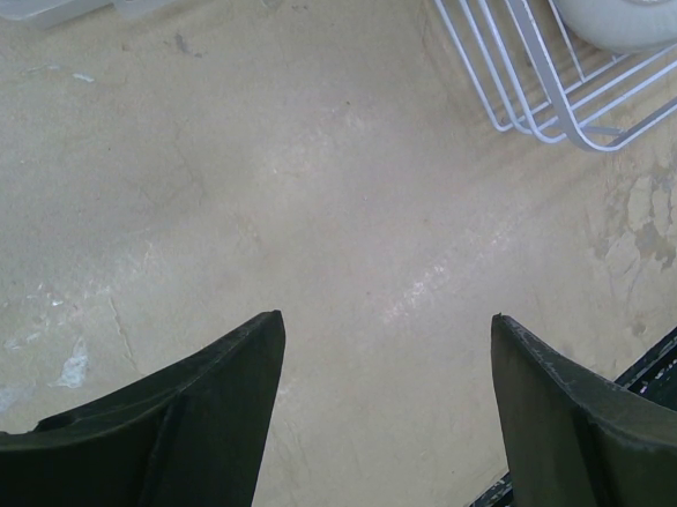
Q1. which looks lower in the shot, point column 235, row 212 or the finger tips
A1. the finger tips

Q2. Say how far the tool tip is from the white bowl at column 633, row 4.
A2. approximately 24.2 cm

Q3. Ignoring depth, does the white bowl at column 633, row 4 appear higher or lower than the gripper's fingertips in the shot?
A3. higher

